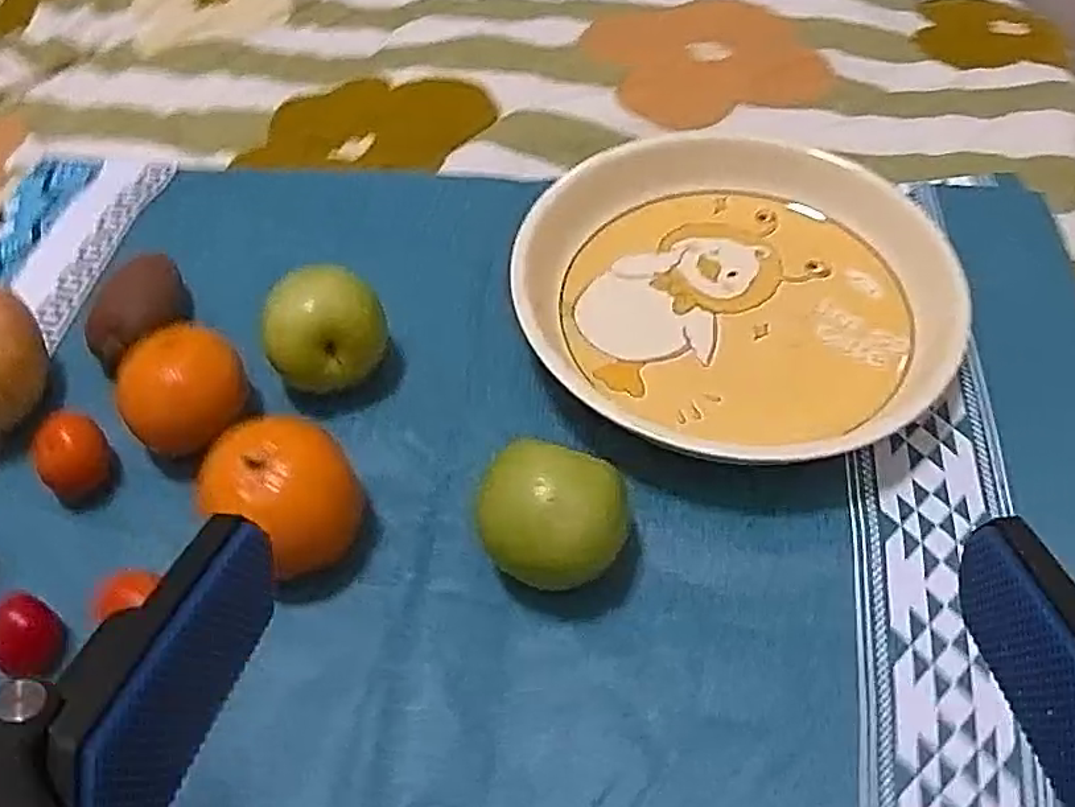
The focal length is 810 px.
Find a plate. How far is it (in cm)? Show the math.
Pixel: (936, 267)
Edges: (510, 282), (970, 323)
Apparent span = sqrt((970 - 510)^2 + (323 - 282)^2) = 462 px
Real span: about 19.8 cm
Distance from the camera = focal length * real span / apparent span = 810 * 19.8 / 462 = 34.7 cm
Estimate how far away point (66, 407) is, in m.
0.328
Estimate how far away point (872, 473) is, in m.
0.314
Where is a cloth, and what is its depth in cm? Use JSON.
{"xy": [613, 782], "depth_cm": 23.0}
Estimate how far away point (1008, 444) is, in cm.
31.8
